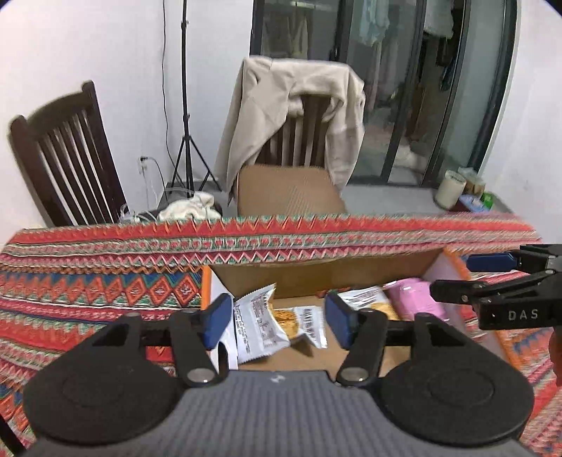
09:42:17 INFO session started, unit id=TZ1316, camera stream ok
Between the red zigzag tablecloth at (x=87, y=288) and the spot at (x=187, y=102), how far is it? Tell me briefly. Around 1318 mm, point to point.
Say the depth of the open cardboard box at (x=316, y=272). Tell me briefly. 305 mm from the camera.
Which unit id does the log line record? Unit id TZ1316
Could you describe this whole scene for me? A black two-fingered gripper hovers over a table covered with a patterned cloth, above an open box holding several packets. Behind the table are chairs, one with a pale garment draped over it, along with a tripod and glass doors. A hand is partly visible at the right edge.
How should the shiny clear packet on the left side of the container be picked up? Pinch it gently by a loose edge so the thin wrapping doesn't tear.
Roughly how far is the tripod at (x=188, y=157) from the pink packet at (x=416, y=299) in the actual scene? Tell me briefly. Best guess: 1500 mm.
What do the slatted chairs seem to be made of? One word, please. Wood
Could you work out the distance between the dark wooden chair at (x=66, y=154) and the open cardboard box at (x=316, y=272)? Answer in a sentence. They're about 725 mm apart.
